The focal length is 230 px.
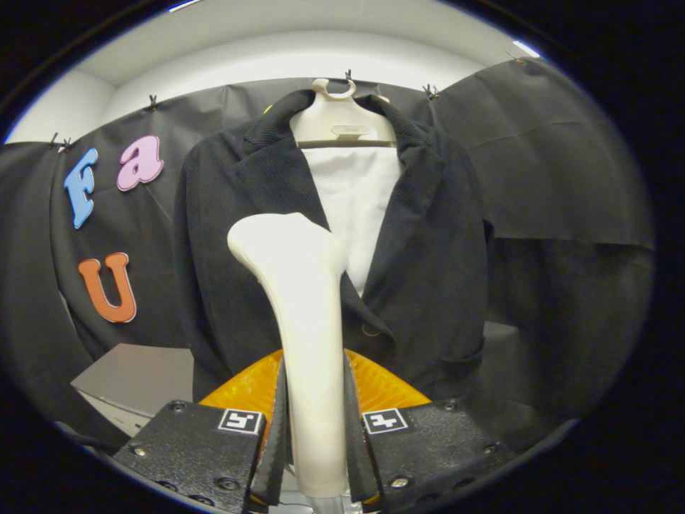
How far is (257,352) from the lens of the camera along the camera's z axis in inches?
7.95

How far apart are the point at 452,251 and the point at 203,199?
29.1cm

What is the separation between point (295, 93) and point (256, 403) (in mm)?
380

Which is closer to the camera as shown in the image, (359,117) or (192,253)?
(192,253)

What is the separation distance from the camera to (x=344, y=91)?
0.667 meters

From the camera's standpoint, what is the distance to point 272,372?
0.102 meters

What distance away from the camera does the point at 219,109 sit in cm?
52.3

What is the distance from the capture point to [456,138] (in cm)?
72.3

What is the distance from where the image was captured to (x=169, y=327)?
56.8 cm

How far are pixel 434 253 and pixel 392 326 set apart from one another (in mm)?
106

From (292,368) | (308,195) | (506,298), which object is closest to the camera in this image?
(292,368)

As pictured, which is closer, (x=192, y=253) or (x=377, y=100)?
(x=192, y=253)

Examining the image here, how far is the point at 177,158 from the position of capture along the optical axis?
20.11 inches

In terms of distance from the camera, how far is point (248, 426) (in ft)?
0.167

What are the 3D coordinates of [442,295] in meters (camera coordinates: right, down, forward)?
(0.121, 0.052, 0.252)

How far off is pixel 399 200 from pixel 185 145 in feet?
2.305

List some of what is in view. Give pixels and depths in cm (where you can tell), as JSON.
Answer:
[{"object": "cream garment steamer", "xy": [301, 285]}, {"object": "pale hanger", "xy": [342, 121]}, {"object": "dark jacket", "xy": [426, 250], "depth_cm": 24.9}]

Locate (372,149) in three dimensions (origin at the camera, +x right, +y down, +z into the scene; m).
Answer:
(0.041, -0.152, 0.254)
